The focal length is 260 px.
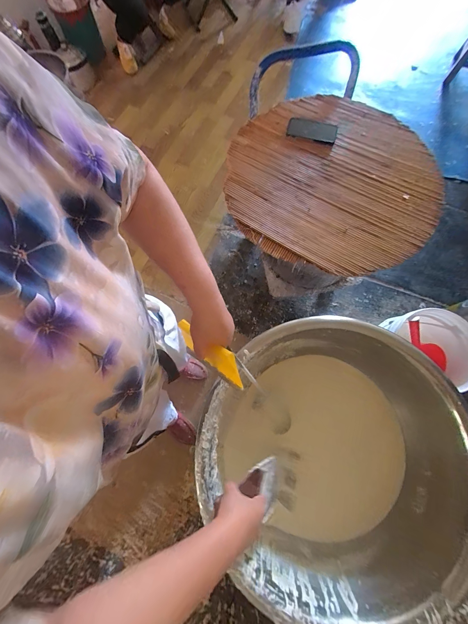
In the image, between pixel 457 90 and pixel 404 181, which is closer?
pixel 404 181

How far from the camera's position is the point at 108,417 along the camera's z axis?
0.966 feet

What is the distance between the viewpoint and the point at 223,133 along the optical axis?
155.3cm

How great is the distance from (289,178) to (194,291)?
23.89 inches

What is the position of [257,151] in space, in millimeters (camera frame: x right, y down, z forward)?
(76, -509, 811)

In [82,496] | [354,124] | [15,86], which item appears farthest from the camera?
[354,124]

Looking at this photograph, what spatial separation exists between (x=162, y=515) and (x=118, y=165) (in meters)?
1.310

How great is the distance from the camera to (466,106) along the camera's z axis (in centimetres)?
105.4

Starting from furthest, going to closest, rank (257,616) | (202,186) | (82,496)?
(202,186) → (257,616) → (82,496)

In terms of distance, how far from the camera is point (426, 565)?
51.5cm

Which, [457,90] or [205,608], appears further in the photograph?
[457,90]

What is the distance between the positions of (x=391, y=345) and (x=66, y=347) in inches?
23.56

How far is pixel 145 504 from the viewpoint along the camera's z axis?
1.101m

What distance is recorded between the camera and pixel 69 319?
19.2 cm

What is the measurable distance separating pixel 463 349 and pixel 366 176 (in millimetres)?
636

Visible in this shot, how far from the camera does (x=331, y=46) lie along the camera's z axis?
0.716 m

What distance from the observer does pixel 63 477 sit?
209mm

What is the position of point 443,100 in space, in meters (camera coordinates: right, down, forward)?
(0.896, -0.903, 1.094)

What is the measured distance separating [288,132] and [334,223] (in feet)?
1.079

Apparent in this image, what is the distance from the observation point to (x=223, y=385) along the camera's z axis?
1.824ft

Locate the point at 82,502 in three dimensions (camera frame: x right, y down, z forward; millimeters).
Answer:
(-140, 175, 235)

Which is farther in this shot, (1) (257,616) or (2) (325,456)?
(2) (325,456)

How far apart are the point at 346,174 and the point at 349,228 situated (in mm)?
172
